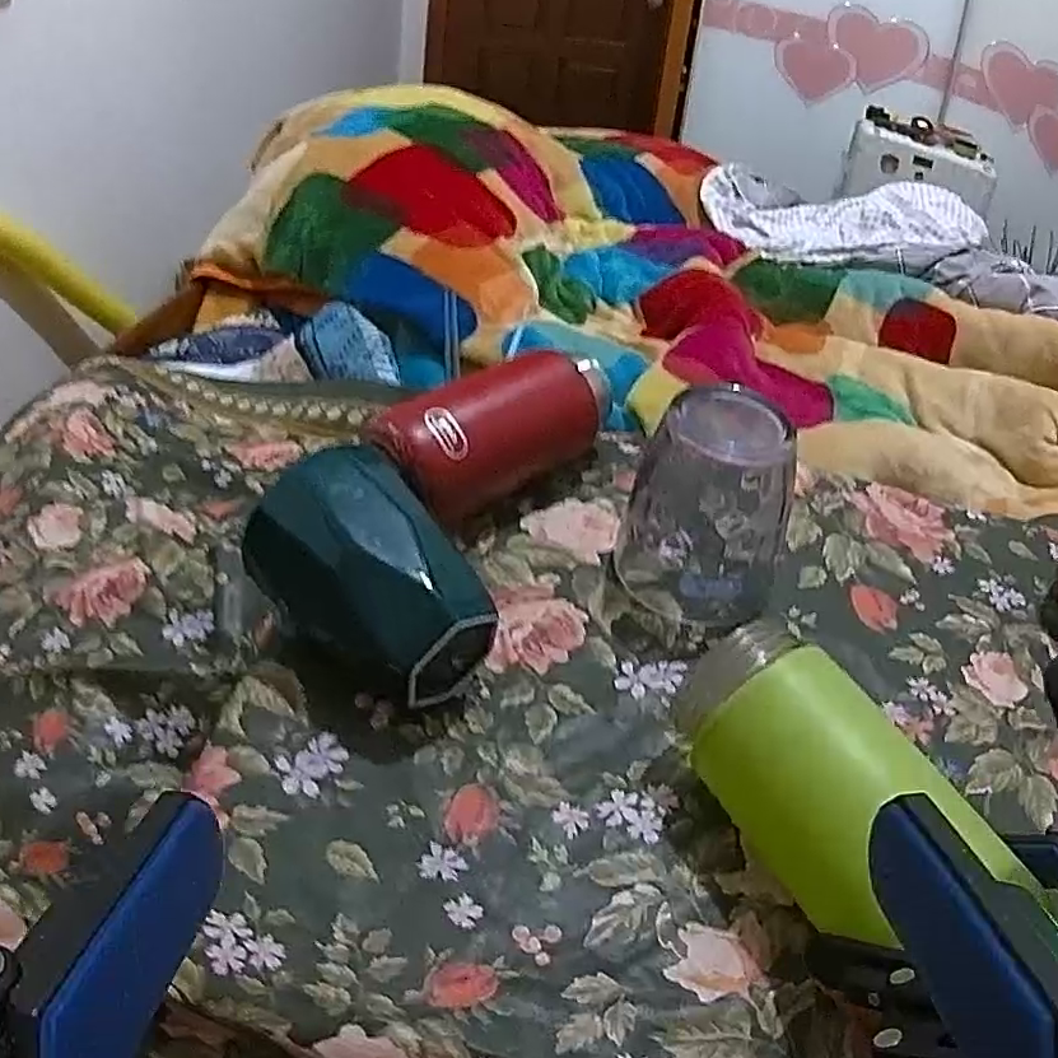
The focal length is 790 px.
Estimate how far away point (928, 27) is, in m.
1.513
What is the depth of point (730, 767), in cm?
23.9
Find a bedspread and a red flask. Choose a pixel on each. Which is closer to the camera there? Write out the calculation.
Bedspread: at (418, 857), depth ≈ 25.2 cm
Red flask: at (490, 430), depth ≈ 34.5 cm
Compare the depths: 25.2 < 34.5
Closer to the camera: bedspread
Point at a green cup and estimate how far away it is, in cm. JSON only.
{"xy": [825, 765], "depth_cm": 22.4}
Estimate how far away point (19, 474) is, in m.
0.425
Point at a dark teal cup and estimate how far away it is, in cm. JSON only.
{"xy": [368, 571], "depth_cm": 26.5}
